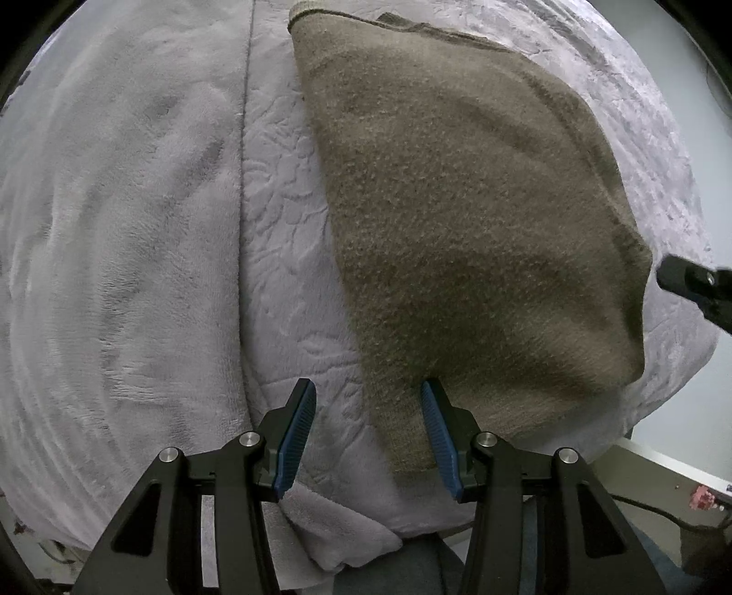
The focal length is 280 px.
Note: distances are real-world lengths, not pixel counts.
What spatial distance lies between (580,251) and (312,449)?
0.183 m

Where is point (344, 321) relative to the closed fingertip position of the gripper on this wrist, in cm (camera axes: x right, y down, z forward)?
(-1.0, -2.9, 1.0)

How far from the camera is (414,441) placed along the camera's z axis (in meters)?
0.119

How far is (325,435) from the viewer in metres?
0.137

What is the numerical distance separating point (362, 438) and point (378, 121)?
15.6 cm

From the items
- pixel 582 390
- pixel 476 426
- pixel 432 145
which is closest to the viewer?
pixel 476 426

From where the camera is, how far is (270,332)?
0.136 metres

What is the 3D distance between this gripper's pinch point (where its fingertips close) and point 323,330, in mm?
33

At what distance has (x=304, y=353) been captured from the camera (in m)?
0.138

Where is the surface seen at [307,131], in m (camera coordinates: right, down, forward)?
(-0.034, -0.106, 0.141)

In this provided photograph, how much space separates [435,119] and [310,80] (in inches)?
2.71

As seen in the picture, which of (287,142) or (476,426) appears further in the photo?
(287,142)

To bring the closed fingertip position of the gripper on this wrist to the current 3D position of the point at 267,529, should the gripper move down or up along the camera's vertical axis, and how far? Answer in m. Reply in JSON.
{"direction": "down", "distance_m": 0.078}

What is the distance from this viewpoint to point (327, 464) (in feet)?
0.451

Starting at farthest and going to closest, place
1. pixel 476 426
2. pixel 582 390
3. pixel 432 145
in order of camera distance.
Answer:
pixel 582 390, pixel 432 145, pixel 476 426

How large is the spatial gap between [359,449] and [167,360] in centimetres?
10.8

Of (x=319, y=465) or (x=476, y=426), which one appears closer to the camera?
(x=476, y=426)

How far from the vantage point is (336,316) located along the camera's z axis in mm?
140

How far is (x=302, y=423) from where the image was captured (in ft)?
0.300

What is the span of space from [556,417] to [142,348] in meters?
0.227

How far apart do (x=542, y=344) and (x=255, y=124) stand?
0.669ft

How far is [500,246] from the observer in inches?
4.33

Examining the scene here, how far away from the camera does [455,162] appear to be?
10.7 centimetres

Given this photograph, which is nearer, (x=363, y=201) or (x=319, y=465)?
(x=363, y=201)

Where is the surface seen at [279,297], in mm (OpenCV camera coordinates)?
(-43, -6, 137)

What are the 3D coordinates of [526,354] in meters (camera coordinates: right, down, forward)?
(0.078, 0.021, 0.119)

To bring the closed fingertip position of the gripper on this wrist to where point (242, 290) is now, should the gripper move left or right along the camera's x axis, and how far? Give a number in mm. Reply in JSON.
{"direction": "left", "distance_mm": 63}
